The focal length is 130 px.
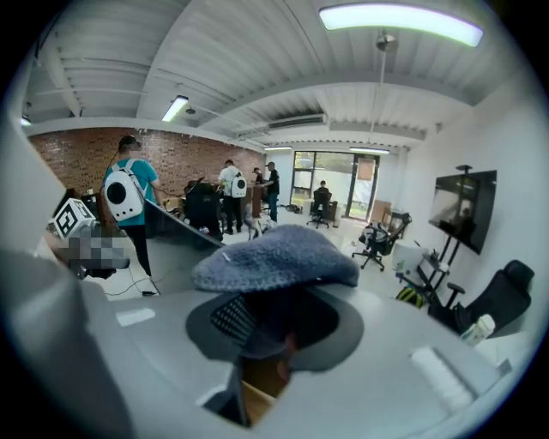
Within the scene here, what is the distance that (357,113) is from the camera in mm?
2116

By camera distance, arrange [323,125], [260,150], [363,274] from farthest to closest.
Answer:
[260,150]
[323,125]
[363,274]

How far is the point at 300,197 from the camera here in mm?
5782

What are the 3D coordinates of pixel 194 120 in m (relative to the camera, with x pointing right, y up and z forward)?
(-2.439, 2.812, 2.965)

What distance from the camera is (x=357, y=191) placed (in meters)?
4.440

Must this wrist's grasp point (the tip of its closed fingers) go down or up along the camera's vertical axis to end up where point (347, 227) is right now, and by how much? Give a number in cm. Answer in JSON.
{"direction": "down", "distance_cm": 35.7}

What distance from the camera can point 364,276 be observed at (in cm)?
166.8

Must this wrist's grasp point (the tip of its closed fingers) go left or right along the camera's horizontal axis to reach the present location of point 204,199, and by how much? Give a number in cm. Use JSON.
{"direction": "left", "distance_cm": 107.5}

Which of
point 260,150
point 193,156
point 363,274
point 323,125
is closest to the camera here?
point 363,274

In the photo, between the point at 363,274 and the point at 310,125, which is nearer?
the point at 363,274

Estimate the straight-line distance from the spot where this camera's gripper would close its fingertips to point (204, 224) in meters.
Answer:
2.097

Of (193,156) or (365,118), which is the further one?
(193,156)

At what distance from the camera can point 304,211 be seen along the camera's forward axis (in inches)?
192.18

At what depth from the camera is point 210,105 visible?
89.53 inches

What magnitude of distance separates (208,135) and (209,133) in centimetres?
7.0

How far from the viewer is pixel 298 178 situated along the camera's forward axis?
572.7cm

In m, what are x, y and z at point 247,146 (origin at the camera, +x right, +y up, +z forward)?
(-1.166, 2.788, 4.839)

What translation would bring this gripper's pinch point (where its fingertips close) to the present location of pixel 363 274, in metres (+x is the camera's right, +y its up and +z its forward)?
(1.381, -0.898, 1.603)

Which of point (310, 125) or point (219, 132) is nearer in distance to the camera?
point (310, 125)

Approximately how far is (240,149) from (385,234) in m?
5.172

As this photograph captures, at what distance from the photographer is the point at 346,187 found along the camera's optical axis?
4650 millimetres

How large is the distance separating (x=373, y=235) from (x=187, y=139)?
5.028 metres

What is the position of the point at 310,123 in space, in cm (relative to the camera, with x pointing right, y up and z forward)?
(77.3, 204.2, 247.8)

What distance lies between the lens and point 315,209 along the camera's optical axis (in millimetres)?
3562

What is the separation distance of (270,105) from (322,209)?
9.497 ft

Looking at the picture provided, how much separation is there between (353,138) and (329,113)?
177.4 cm

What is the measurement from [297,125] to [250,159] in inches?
116.42
